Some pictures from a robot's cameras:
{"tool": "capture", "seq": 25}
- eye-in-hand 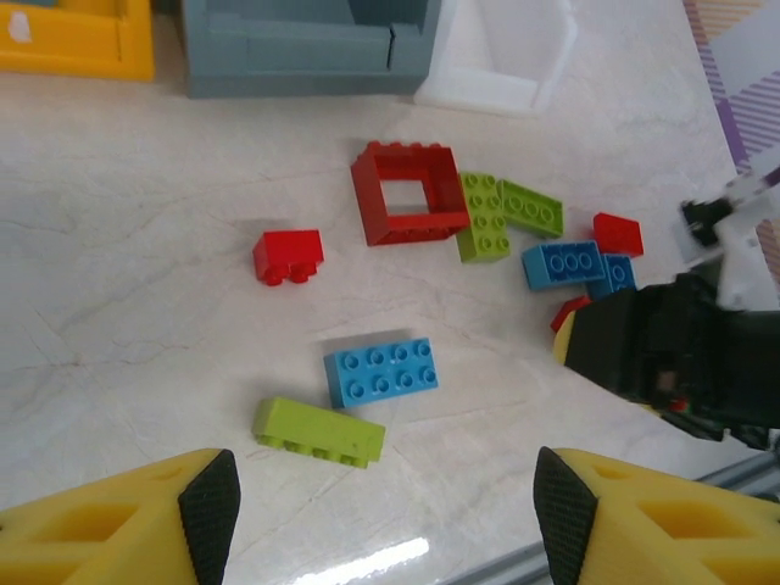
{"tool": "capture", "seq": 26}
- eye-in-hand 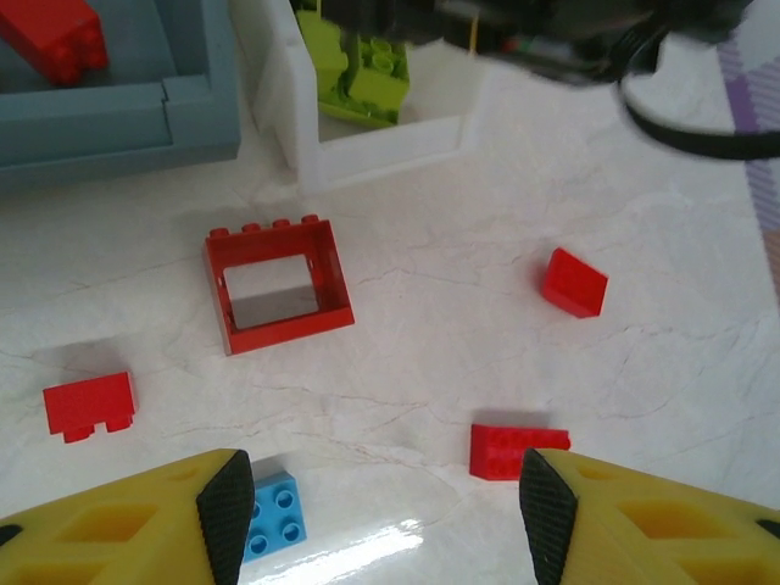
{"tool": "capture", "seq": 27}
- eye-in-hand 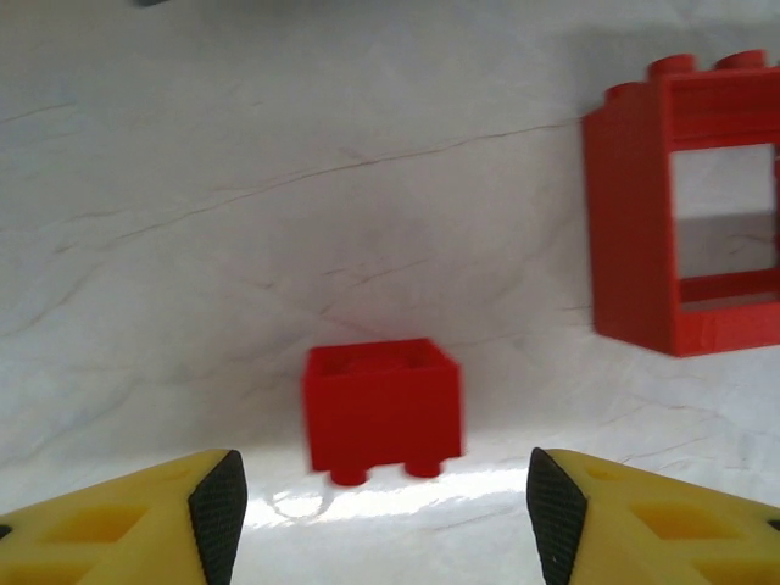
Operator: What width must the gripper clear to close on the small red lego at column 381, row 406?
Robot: 3.1 centimetres, roughly.
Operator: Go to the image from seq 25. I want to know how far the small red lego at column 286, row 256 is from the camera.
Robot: 25.8 centimetres.
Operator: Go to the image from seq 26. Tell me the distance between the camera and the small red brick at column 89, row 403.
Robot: Close to 19.9 centimetres.
